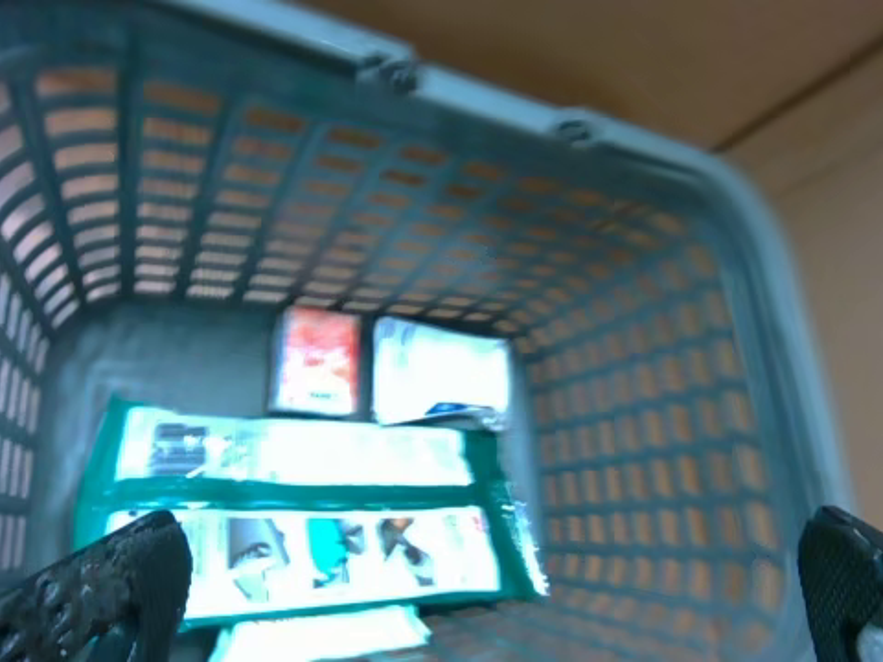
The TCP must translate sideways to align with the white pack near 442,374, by 46 millimeters to the left.
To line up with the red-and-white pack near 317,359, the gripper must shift left.
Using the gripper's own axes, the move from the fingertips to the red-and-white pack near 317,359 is 130 millimeters to the left, 133 millimeters down and 305 millimeters forward.
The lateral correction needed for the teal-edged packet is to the left.
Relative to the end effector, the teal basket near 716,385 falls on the right.
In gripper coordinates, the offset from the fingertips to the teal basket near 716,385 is 142 millimeters to the right, 130 millimeters down and 265 millimeters forward.
